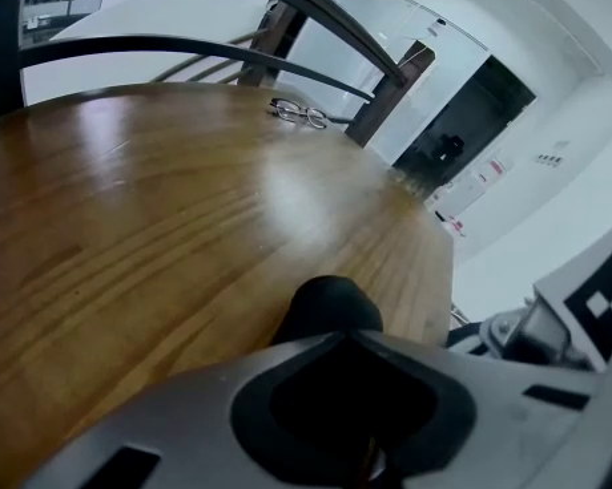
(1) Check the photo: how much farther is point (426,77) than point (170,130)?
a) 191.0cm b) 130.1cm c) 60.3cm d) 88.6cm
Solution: a
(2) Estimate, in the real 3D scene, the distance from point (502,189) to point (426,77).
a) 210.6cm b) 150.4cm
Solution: a
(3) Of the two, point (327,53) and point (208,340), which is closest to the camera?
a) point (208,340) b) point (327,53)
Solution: a
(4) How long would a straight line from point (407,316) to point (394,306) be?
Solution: 2.2cm.
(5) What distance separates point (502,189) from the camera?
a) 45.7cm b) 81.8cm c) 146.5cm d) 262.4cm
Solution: c
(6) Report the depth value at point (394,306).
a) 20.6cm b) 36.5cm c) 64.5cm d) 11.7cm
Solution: a
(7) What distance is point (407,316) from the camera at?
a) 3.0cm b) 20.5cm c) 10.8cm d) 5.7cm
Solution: b
